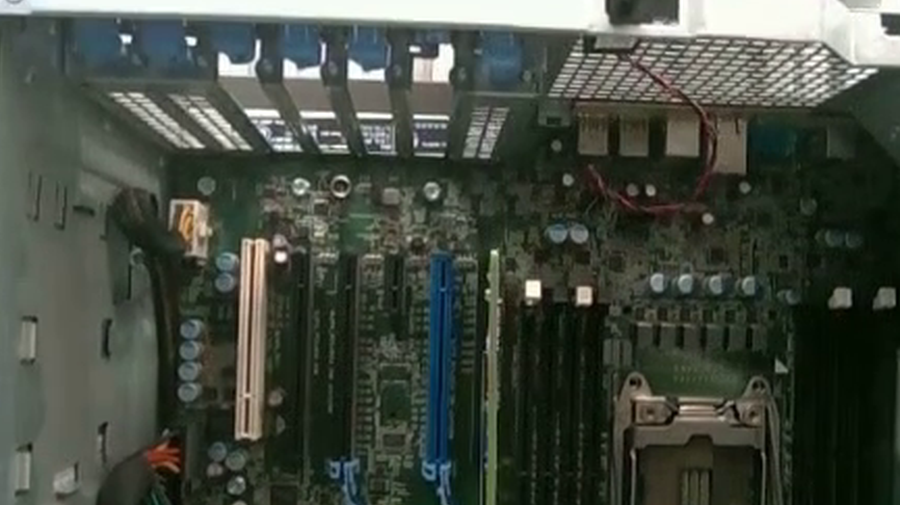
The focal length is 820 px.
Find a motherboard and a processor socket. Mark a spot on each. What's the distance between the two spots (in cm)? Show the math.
Motherboard: at (545, 406), depth ≈ 36.4 cm
Processor socket: at (689, 489), depth ≈ 36.4 cm
Difference across the image ≈ 7.4 cm
Depth difference = 36.4 - 36.4 = 0.0 cm
Straight-line distance = √(difference across the image² + depth difference²) = √(7.4² + 0.0²) = 7.4 cm
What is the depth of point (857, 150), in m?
0.372
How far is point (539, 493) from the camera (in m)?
0.362
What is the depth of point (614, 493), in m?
0.363
